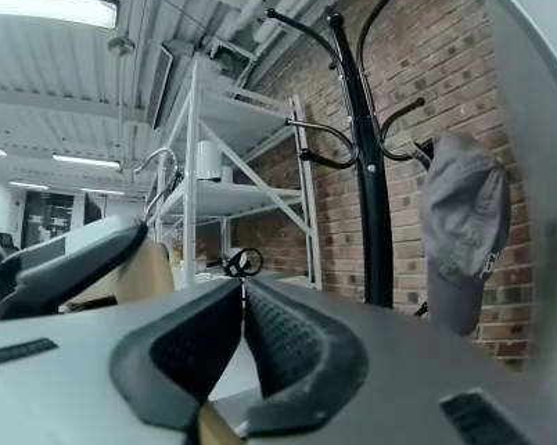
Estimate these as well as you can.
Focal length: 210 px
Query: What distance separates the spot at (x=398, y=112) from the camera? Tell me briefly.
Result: Somewhere near 39.9cm.
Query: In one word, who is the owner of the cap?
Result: Unknown
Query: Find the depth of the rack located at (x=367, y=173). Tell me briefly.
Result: Around 36.7cm.
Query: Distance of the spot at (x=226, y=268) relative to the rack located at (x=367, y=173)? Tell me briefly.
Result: About 88.4cm apart.
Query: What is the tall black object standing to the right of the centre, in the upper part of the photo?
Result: It is a coat stand with curved hooks.
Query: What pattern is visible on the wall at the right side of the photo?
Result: A brick pattern
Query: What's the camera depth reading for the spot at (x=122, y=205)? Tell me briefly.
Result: Roughly 356.5cm.
